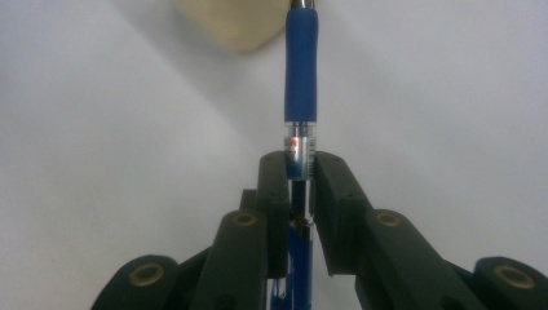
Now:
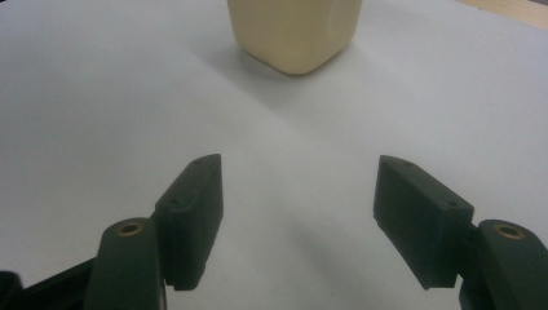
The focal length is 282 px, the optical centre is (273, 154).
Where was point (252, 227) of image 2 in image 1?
[185, 248]
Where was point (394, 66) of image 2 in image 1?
[372, 29]
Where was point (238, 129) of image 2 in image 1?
[172, 125]
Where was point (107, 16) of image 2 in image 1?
out of view
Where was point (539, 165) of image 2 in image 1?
[498, 183]
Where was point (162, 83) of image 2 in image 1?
[80, 50]
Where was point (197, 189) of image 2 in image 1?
on the gripper
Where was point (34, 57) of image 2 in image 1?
out of view
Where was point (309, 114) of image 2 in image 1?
[255, 104]
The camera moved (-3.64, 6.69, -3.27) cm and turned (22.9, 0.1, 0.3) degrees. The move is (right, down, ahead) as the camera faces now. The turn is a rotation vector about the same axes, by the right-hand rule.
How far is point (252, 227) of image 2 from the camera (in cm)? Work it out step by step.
In image 1: (185, 248)
Lens distortion: small
Corrected for the turn = (185, 248) rotated by (-22.9, -0.1, -0.3) degrees = (162, 403)
Shift in y = 403 - 227 = 176 px
Pixels from centre = 403 - 154 = 249 px
Depth = (focal length * move down - pixels from centre * move ahead) / shift = (282 * 6.69 - 249 * (-3.27)) / 176 = (1886.58 - (-814.23)) / 176 = 2700.81 / 176 = 15.3 cm
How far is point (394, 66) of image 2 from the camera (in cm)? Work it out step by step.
In image 1: (372, 29)
Lens distortion: small
Corrected for the turn = (372, 29) rotated by (-22.9, -0.1, -0.3) degrees = (363, 149)
Shift in y = 149 - 66 = 83 px
Pixels from centre = 149 - 154 = -5 px
Depth = (focal length * move down - pixels from centre * move ahead) / shift = (282 * 6.69 - (-5) * (-3.27)) / 83 = (1886.58 - 16.35) / 83 = 1870.23 / 83 = 22.5 cm
